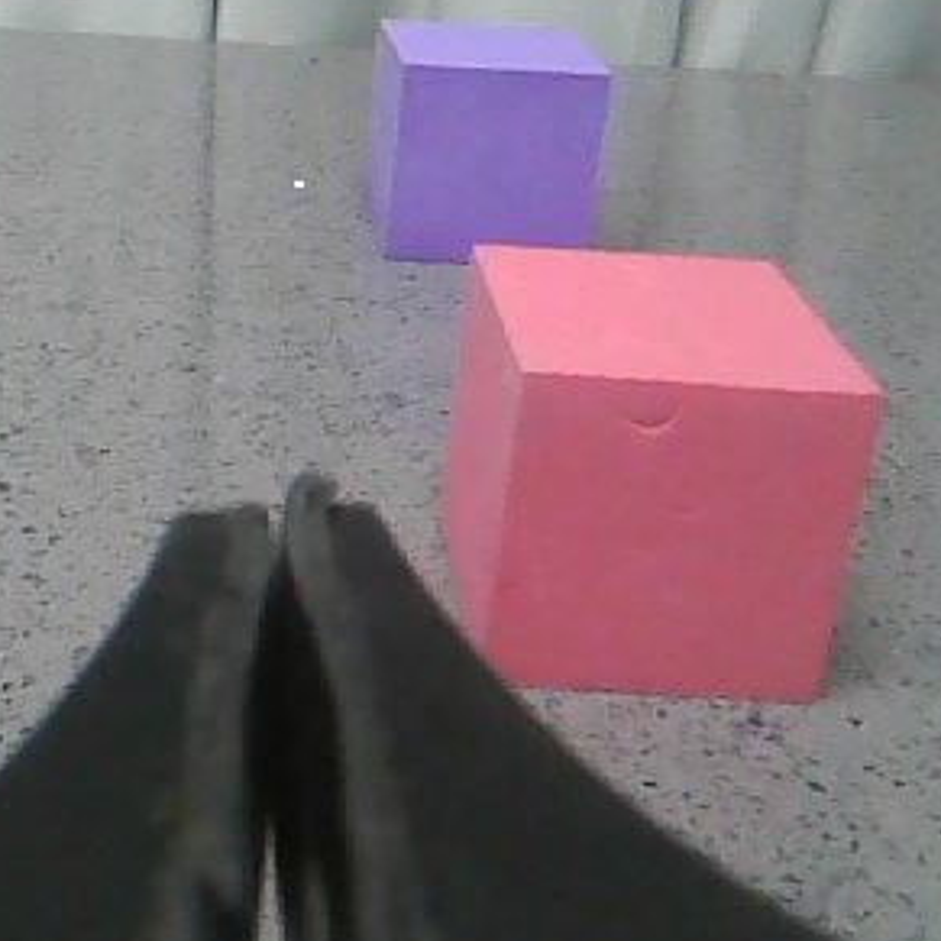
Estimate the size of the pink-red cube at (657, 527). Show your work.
Real span ≈ 8.2 cm
Opposite edges: (648, 691), (674, 255)
Span in the image = √((674 - 648)² + (691 - 255)²) = 437 px
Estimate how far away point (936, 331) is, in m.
0.451
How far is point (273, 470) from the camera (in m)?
0.346
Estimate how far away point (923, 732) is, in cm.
27.7
